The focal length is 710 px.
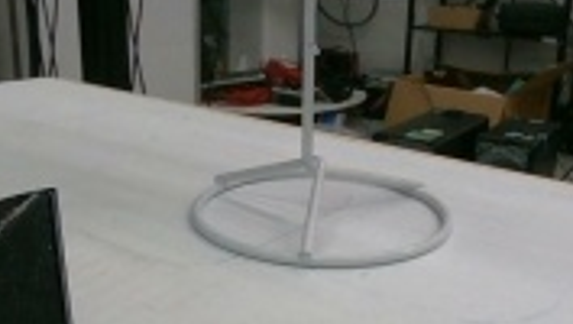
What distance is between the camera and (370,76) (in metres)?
3.526

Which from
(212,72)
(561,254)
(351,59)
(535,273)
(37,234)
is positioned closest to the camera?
(37,234)

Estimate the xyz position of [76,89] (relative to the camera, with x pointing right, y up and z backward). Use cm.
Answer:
(-21.0, 7.2, -70.5)

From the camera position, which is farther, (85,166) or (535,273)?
(85,166)

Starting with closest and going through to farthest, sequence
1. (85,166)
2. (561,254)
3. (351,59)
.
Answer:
1. (561,254)
2. (85,166)
3. (351,59)

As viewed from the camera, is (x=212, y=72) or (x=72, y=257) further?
(x=212, y=72)

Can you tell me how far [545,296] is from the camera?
0.293 meters

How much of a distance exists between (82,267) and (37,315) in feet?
0.758

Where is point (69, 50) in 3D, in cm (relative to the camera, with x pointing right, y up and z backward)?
(-55.3, 28.3, -180.6)

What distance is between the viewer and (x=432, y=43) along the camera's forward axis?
338.8 cm

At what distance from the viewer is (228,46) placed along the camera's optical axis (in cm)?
332.0

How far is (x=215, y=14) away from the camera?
3.199 metres

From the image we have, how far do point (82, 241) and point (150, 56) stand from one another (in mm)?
2446

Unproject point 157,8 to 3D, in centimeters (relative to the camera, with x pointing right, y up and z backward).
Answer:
(-48.8, 57.7, -268.3)

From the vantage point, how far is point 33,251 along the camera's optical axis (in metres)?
0.090

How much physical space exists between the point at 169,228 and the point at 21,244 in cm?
27.2

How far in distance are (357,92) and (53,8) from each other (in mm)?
1728

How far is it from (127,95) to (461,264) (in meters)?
0.435

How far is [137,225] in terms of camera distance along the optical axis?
36.1 centimetres

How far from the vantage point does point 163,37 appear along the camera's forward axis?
8.973ft

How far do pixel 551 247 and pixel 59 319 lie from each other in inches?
11.54

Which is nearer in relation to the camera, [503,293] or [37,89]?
[503,293]

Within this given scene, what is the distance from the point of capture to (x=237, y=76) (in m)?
3.296
